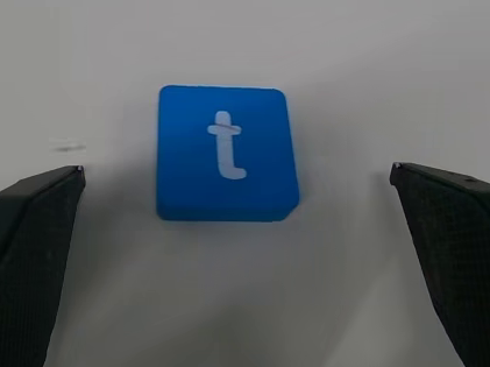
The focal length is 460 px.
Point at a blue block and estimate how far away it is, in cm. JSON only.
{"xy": [225, 157], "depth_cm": 10.7}
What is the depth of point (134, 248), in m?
0.11
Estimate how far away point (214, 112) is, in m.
0.11
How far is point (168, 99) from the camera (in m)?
0.11
